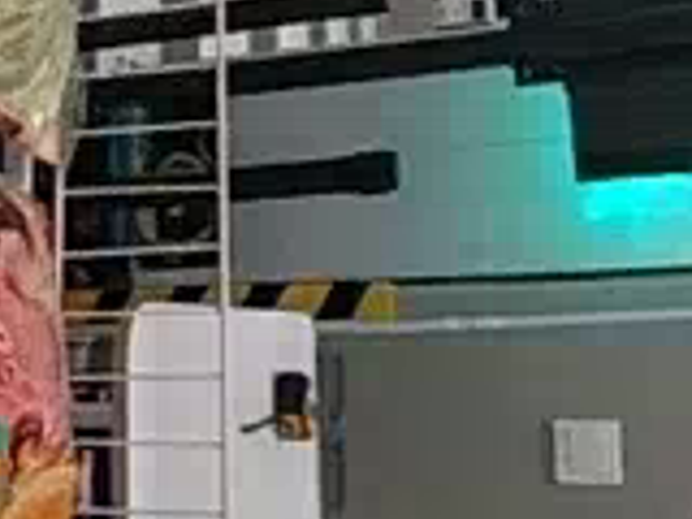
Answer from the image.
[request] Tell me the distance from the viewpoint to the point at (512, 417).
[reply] 6.5 ft
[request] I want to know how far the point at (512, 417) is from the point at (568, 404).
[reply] 0.4 ft
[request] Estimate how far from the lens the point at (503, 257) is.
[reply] 6.7 ft
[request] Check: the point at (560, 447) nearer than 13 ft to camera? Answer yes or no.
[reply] Yes
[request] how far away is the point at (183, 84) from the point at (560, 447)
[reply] 3.6 ft
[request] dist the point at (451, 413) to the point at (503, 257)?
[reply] 1.1 ft
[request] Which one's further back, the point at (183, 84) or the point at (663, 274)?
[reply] The point at (663, 274)
